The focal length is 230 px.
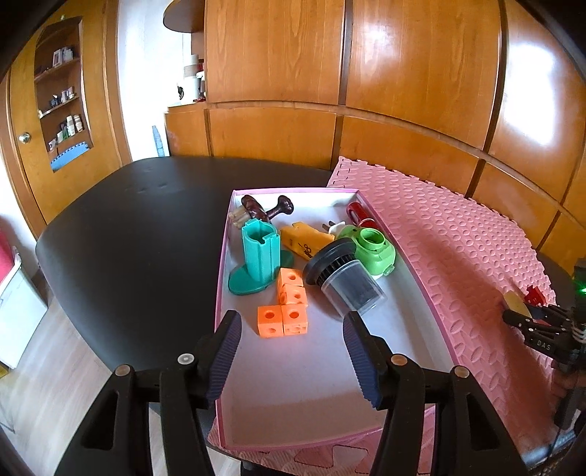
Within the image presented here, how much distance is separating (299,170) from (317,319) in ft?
1.338

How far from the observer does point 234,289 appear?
0.691ft

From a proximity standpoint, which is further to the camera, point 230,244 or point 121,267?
point 121,267

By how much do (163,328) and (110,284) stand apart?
0.140 meters

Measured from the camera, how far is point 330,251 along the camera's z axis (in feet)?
0.606

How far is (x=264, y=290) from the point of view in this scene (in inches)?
8.54

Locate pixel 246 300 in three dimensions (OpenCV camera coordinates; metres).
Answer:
(-0.042, 0.042, 0.208)

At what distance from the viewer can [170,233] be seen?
0.334 m

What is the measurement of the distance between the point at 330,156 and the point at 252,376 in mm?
529

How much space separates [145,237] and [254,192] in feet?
0.684

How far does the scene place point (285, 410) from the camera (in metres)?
0.138

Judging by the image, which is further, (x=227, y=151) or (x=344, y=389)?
(x=227, y=151)

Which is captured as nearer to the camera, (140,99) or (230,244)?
(230,244)

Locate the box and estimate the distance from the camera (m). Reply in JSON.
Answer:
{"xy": [432, 311], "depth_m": 0.176}

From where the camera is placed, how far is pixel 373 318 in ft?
0.659

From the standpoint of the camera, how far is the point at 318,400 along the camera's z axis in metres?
0.145

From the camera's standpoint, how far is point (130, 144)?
1.286 m

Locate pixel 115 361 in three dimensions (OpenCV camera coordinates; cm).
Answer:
(-20.1, 12.1, 17.7)
